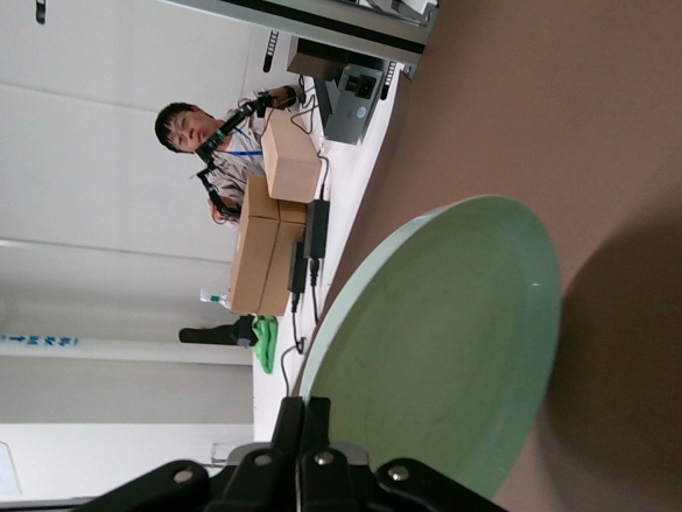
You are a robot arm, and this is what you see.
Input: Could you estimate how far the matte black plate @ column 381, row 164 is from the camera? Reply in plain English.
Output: I can't answer that: there isn't a matte black plate in the photo.
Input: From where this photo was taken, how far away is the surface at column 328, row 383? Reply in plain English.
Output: Around 0.167m.
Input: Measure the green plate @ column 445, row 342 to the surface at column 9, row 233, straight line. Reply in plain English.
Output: 2.788m
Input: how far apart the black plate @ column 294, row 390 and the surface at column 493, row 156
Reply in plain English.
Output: I can't answer that: there isn't a black plate in the photo.
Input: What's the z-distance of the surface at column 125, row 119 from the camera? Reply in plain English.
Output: The depth is 2.083m.
